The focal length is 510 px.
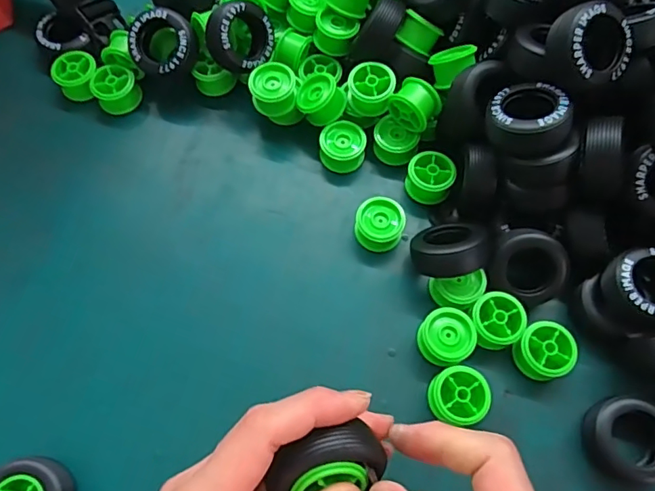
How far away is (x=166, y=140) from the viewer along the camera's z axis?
40.3 cm

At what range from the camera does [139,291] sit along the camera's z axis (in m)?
0.357

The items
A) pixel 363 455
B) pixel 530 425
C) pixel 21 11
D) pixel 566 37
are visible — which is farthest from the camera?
pixel 21 11

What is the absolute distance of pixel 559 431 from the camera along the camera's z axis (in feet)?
1.044

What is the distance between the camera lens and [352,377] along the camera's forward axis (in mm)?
332

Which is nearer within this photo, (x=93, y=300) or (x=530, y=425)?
(x=530, y=425)

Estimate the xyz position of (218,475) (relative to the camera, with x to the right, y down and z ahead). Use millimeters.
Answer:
(-40, 85, 188)

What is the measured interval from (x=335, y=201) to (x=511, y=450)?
0.223 meters

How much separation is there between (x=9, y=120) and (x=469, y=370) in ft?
1.281

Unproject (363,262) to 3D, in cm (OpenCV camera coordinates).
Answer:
(2.6, 1.2, 36.4)

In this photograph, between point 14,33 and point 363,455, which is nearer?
point 363,455

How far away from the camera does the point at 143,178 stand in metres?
0.388

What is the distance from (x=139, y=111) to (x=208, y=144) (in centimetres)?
6.7

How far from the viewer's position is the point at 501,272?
332 mm

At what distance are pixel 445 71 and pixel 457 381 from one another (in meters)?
0.213

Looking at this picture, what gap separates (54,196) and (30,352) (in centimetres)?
11.4

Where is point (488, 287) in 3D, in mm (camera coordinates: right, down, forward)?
(105, 27, 334)

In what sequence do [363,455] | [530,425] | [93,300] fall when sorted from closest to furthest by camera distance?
[363,455], [530,425], [93,300]

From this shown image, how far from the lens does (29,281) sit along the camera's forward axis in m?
0.359

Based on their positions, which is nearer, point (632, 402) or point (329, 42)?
point (632, 402)

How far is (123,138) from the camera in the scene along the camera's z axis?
403mm

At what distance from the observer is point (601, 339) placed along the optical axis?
33.2cm

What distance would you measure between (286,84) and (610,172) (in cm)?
22.1
